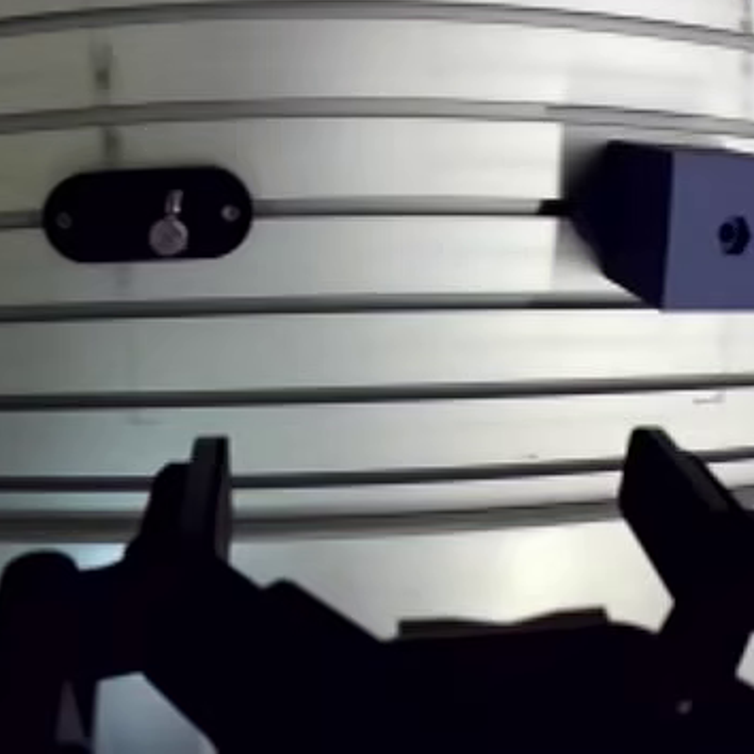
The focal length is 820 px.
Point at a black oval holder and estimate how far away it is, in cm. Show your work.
Location: (165, 214)
Endpoints: (43, 218), (251, 211)
Span in pixels = sqrt((251 - 43)**2 + (218 - 211)**2) = 208 px
Real span ~ 10.4 cm
Depth = focal length * real span / span in pixels = 820 * 10.4 / 208 = 41.0 cm
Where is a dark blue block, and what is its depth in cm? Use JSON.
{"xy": [682, 207], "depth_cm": 33.5}
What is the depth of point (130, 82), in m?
0.379
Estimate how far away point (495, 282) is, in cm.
41.7
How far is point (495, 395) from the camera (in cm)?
44.1
